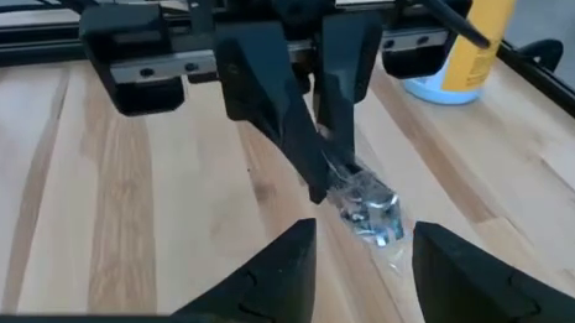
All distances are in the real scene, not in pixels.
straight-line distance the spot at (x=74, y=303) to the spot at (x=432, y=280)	0.286 meters
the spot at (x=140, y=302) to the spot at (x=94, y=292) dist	0.035 meters
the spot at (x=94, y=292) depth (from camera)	0.302 meters
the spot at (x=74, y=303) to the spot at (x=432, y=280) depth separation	0.209 meters
